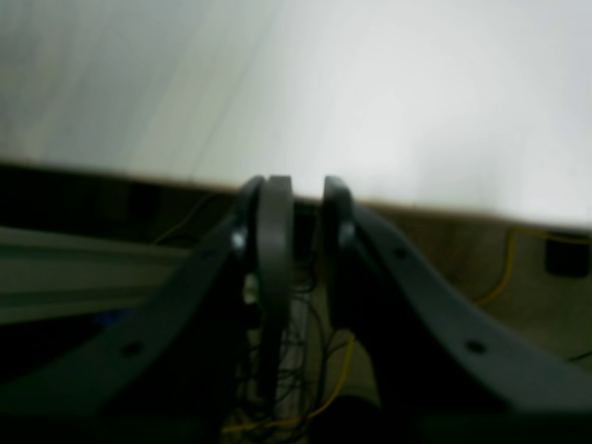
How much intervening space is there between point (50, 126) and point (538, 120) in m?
0.358

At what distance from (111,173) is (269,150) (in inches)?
5.11

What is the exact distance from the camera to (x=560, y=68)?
199 millimetres

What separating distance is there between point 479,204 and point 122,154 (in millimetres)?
251

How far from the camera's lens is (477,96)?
209mm

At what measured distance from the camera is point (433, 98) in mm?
216

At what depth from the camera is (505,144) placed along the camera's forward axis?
200 millimetres

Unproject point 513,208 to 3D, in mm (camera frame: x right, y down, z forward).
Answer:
(120, -7, 194)

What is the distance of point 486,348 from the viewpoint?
0.055 metres

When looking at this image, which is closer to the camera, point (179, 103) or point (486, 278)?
point (179, 103)

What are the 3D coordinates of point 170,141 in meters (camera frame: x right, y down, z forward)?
(-0.092, -0.059, 0.266)

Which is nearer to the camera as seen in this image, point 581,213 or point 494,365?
point 494,365

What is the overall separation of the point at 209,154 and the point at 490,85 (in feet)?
0.606

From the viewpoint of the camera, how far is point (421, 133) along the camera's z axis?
0.215 meters

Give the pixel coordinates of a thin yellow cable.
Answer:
(508, 268)

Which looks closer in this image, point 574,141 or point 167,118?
point 574,141

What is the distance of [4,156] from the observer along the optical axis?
1.025ft

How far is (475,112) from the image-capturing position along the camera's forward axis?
0.208m
